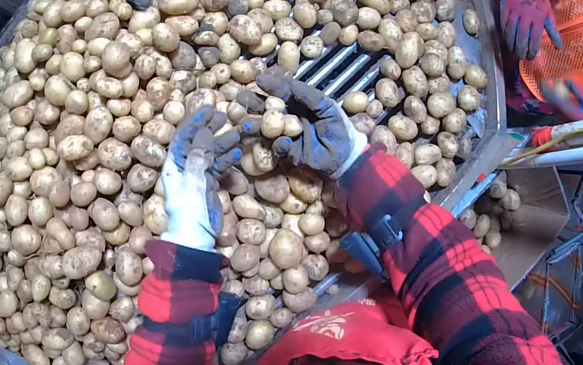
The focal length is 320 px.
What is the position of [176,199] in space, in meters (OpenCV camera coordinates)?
(-0.121, 0.017, 0.317)

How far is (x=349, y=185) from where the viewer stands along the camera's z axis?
1.311ft

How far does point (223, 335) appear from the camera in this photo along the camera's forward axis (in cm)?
38.1

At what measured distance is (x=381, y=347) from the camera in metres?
0.240

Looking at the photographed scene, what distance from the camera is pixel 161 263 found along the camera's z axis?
0.295m

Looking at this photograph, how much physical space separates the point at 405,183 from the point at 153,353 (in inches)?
14.04

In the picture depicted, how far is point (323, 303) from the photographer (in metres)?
0.543

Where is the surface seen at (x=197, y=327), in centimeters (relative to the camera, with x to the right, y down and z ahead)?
(-10.3, 16.7, 32.3)

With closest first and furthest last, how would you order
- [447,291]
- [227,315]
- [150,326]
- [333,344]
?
[333,344] → [447,291] → [150,326] → [227,315]

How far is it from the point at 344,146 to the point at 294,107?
80 mm

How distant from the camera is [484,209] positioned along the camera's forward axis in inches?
27.89

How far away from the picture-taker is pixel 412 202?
14.66 inches

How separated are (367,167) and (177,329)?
0.294m

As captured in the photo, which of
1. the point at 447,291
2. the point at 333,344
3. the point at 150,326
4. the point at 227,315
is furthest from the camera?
the point at 227,315

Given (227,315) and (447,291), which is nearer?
(447,291)

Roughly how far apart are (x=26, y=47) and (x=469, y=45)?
831 millimetres

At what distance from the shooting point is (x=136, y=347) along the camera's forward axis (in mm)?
296

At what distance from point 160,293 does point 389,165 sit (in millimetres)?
304

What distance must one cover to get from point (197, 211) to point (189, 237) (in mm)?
31

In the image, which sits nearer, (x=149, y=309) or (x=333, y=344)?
(x=333, y=344)

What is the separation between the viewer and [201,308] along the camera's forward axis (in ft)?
1.045

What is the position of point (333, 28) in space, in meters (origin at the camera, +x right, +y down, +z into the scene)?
(0.085, -0.271, 0.512)

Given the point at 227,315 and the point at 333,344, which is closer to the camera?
the point at 333,344
